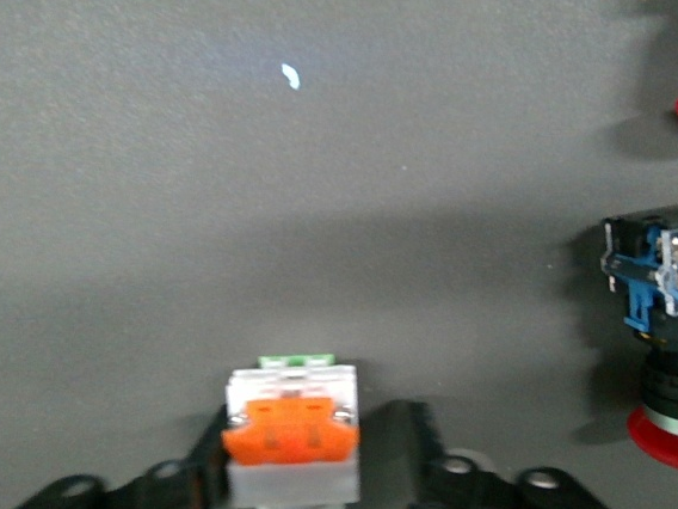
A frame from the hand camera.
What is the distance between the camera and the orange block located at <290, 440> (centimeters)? Approx. 12.2 cm
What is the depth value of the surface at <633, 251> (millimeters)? Approx. 129 mm
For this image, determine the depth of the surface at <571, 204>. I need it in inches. Approx. 5.6 in
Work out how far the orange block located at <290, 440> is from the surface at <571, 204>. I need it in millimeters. Approx. 109 mm
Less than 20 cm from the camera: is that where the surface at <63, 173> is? Yes
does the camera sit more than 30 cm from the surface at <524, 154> No
